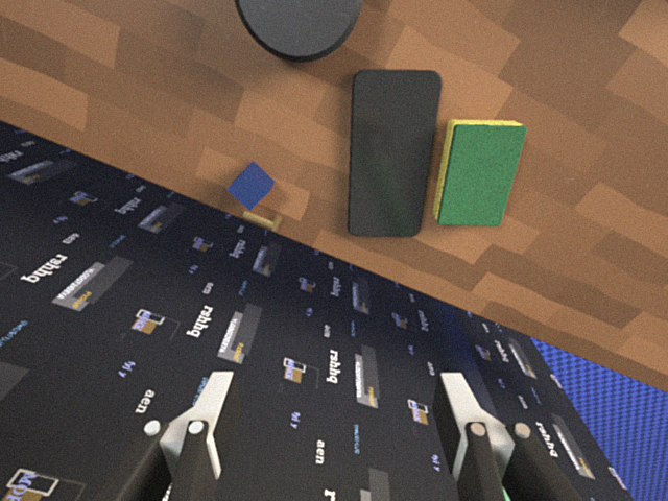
> hand lined up w/ the hex key seen at 264,220 to within 29 mm?
nope
> hand lined up w/ the phone seen at 390,149 to within 47 mm?
nope
> hand lined up w/ the cube seen at 251,186 to within 30 mm?
nope
> Where is the sponge seen at 477,171 left-right relative to the gripper fingers, and how far? Use a full sentence.
The side offset from the fingertips to the sponge seen at 477,171 works out to 114 mm right.
